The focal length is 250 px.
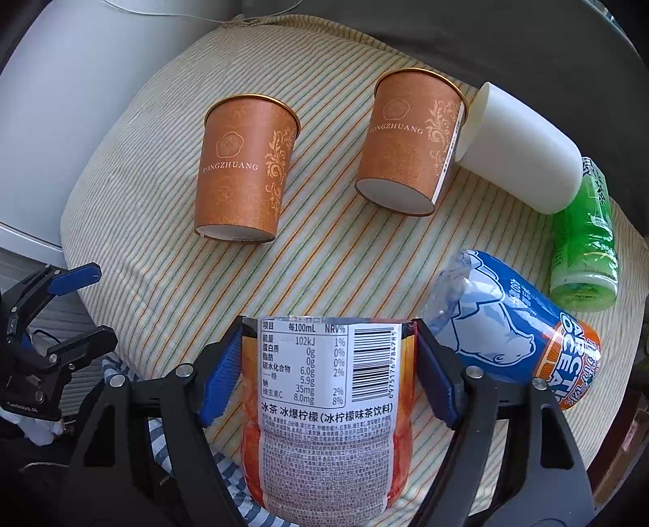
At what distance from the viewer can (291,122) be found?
14.8cm

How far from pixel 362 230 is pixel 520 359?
5.02 inches

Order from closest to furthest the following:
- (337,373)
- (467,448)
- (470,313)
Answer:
(467,448) < (337,373) < (470,313)

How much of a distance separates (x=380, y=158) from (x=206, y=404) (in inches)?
5.41

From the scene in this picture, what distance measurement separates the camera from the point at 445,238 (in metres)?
0.162

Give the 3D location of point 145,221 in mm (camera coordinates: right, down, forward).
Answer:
(-174, -33, 192)

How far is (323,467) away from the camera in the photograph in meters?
0.065

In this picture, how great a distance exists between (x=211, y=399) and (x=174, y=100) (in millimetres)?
343

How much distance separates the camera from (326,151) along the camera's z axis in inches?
7.40

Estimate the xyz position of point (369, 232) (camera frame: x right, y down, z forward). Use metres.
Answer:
(0.029, -0.016, 0.168)

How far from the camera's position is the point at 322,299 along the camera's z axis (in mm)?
159

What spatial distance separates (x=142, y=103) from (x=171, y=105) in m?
0.092

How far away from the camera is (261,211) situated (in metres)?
0.133

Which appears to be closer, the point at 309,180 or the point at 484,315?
the point at 484,315

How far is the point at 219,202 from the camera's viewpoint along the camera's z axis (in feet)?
0.407

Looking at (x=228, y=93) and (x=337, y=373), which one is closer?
(x=337, y=373)

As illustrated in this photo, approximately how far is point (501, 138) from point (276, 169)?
5.67 inches

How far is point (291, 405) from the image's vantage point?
0.232 feet

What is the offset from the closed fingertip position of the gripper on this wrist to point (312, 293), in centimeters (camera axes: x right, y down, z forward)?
(-1.0, -1.2, 3.2)

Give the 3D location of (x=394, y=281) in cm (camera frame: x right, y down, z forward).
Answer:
(4.4, 1.7, 15.8)

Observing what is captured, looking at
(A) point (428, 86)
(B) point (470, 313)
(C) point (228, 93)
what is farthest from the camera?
(C) point (228, 93)

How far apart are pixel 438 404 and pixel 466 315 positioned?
0.132 feet

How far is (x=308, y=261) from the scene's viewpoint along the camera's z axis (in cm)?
16.6

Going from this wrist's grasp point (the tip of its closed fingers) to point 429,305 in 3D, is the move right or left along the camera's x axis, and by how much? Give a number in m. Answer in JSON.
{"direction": "right", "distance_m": 0.053}

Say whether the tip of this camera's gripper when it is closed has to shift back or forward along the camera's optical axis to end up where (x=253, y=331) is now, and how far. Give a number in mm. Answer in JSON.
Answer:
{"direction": "back", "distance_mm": 38}

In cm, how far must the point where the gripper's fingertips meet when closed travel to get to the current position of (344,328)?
5.7
